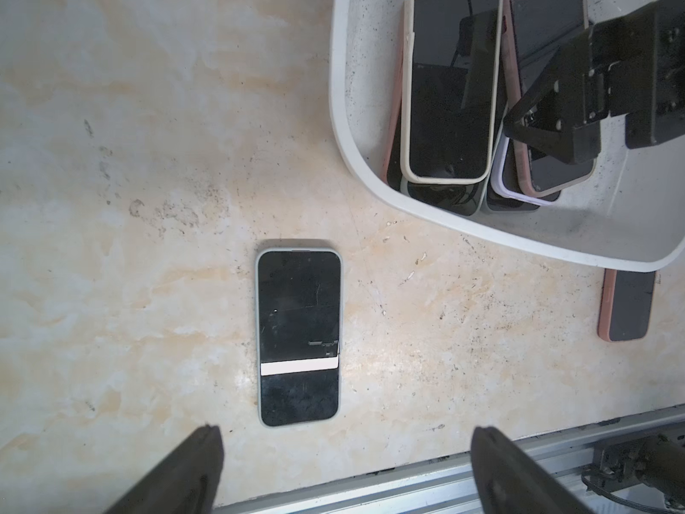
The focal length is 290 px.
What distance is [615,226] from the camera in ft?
1.01

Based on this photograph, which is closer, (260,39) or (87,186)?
(87,186)

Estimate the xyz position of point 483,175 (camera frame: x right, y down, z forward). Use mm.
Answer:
(112, -60, 234)

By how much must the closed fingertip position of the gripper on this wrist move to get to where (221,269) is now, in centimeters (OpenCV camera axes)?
(-9.6, -4.4, 13.6)

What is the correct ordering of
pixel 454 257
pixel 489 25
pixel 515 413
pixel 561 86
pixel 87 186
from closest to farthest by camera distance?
pixel 561 86, pixel 87 186, pixel 489 25, pixel 454 257, pixel 515 413

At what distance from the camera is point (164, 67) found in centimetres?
20.8

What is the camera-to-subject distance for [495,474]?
77 mm

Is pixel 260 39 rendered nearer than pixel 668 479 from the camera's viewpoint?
Yes

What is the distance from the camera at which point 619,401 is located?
37.6 centimetres

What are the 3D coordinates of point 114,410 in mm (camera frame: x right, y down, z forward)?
(-178, 113, 215)

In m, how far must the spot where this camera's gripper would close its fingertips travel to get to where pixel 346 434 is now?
0.21

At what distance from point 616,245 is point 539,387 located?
0.17m

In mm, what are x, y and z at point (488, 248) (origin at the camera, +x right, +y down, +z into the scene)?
(148, -7, 297)

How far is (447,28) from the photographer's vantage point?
0.711 ft

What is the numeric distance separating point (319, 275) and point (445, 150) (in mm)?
135

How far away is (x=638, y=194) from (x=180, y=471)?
1.396 feet

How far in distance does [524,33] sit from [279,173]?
20.9 cm

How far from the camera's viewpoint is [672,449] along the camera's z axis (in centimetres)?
36.0

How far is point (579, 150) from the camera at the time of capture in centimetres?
17.8

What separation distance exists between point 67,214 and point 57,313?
0.220 ft

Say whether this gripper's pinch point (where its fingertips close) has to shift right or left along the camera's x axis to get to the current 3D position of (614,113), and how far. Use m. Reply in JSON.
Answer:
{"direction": "right", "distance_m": 0.156}

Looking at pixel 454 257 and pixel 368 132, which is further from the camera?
pixel 454 257

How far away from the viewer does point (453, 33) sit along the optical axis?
218mm

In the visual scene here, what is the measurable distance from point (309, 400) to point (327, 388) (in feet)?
0.06

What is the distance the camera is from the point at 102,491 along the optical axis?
8.52 inches

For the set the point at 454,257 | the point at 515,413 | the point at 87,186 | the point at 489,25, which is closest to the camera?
the point at 87,186

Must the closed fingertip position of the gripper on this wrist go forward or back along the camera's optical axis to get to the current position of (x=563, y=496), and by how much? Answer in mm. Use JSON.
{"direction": "back", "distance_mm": 31}
